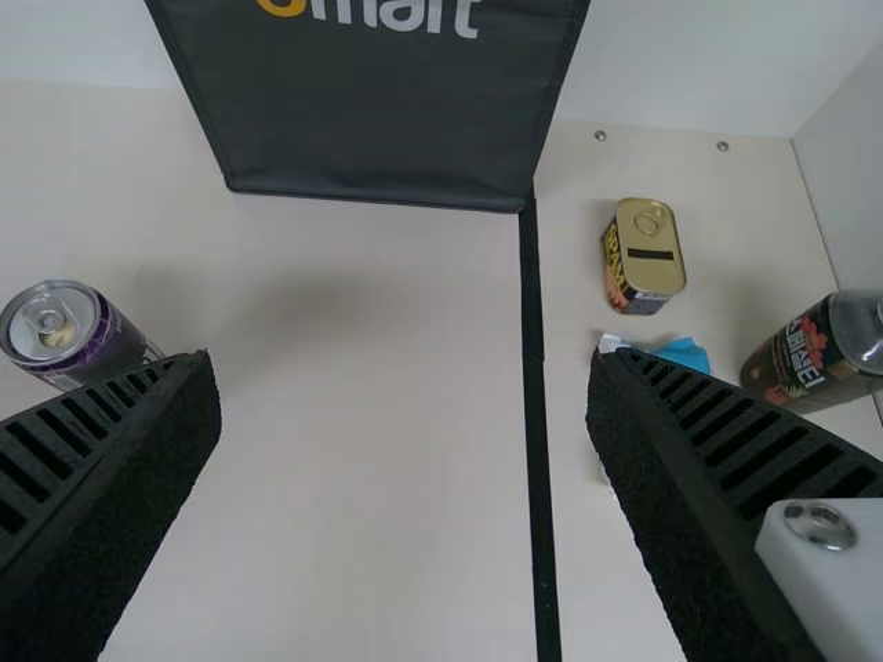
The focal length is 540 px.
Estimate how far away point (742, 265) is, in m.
0.53
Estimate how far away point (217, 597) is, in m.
0.38
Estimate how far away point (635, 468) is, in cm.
9.1
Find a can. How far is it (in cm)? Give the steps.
Pixel: (82, 335)
Opposite edges: (38, 378), (109, 303)
Apparent size = √((109 − 38)² + (378 − 303)²) = 103 px
Actual size ≈ 5.4 cm
Depth = focal length × actual size ÷ apparent size = 540 × 5.4 ÷ 103 = 28.3 cm
